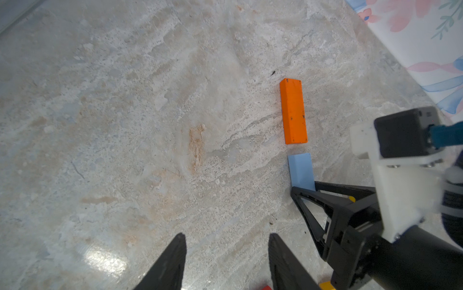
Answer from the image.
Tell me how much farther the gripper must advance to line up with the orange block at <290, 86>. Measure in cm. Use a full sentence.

The along-axis distance from the fingertips to the orange block at <290, 86> works out to 18 centimeters.

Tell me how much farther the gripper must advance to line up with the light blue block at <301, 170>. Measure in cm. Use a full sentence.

The along-axis distance from the fingertips to the light blue block at <301, 170> works out to 12 centimeters.

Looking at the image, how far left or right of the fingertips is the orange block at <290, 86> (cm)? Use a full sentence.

In the left-right direction, the orange block at <290, 86> is displaced from the claw by 9 centimeters right.

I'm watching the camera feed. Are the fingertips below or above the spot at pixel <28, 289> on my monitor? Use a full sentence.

The fingertips appear above the spot at pixel <28, 289> in the picture.

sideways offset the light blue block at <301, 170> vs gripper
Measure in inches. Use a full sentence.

The arm's lateral step to align the jaws with the light blue block at <301, 170> is 4 inches right.

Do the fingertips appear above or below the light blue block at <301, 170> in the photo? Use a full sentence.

In the photo, the fingertips are below the light blue block at <301, 170>.

